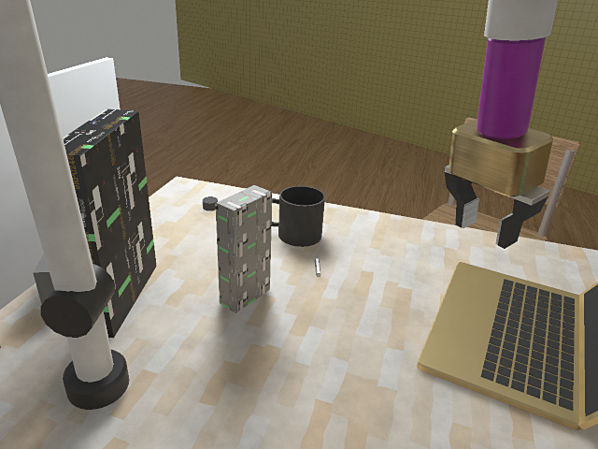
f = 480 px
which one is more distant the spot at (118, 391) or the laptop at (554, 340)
The laptop at (554, 340)
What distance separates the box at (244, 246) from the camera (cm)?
73 cm
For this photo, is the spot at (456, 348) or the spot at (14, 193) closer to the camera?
The spot at (456, 348)
